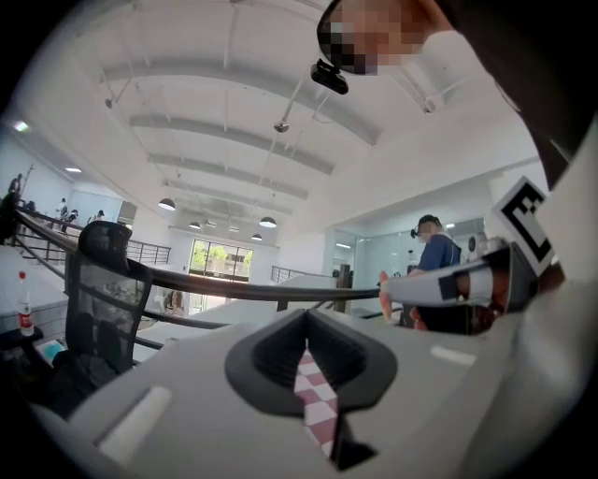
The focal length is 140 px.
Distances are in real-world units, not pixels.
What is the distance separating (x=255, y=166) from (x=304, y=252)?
9.981 feet

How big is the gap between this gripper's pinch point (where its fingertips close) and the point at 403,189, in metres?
2.482

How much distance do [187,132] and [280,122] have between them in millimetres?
2598

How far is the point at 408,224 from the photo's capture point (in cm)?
310.9

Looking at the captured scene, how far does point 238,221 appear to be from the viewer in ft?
18.748

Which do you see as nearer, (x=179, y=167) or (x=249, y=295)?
(x=249, y=295)

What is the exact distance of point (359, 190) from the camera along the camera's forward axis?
272.3 centimetres

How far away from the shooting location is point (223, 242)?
5.342 metres

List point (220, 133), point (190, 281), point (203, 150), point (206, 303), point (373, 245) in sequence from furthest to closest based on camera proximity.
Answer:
point (206, 303), point (373, 245), point (203, 150), point (220, 133), point (190, 281)

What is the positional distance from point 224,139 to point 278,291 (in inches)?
141.81

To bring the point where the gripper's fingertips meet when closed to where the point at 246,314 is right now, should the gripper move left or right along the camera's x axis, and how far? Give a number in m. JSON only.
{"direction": "left", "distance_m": 0.804}

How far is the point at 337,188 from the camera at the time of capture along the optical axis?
133.31 inches

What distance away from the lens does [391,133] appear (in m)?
1.945

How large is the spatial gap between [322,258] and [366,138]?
293.4 cm

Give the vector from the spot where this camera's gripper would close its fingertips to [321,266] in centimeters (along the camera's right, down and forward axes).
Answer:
(52.3, 67.2, 360.3)

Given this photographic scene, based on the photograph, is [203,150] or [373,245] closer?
[203,150]

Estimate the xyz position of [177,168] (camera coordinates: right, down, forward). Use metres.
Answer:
(-3.897, -2.212, 3.300)

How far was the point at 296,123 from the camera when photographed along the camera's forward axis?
227.3 centimetres

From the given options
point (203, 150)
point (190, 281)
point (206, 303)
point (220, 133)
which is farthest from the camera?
point (206, 303)

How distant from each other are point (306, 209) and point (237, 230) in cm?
308.3

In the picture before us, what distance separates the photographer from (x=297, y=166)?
3548 mm

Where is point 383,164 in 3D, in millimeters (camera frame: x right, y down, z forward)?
(1474, -1360, 2169)

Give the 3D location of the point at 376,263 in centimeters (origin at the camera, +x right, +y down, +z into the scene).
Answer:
(226.3, 74.1, 399.2)

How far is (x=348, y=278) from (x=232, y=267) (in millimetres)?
4640

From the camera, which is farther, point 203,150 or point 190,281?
point 203,150

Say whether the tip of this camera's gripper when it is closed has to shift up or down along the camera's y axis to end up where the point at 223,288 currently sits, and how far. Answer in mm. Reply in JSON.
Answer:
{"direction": "down", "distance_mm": 183}

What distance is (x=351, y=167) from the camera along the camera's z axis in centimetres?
293.8
